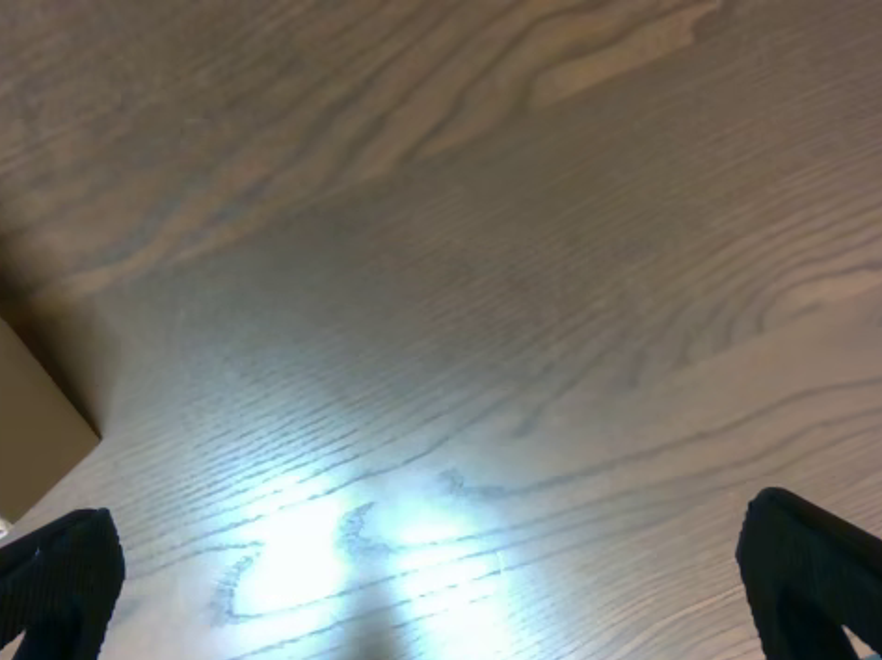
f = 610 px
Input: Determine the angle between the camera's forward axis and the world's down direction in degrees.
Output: 14
